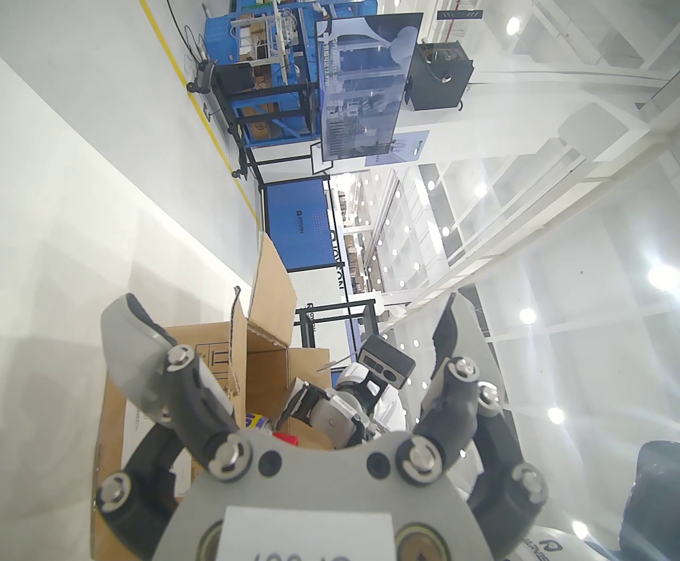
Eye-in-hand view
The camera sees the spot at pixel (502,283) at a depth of four hundred seventy centimetres.
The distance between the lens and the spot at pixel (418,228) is five hundred sixty-four centimetres.
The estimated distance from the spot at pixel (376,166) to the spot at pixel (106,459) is four hundred centimetres.
